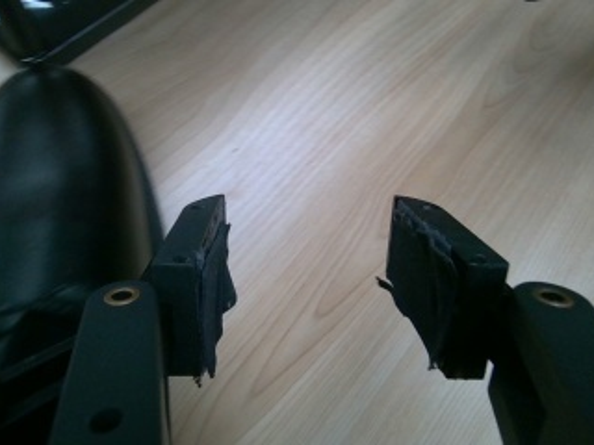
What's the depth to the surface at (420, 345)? ~215 mm.
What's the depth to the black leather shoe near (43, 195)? ~160 mm.
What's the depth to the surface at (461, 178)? ~257 mm.
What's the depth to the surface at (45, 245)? ~143 mm.
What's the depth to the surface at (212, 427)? ~181 mm.
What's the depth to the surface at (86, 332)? ~60 mm.
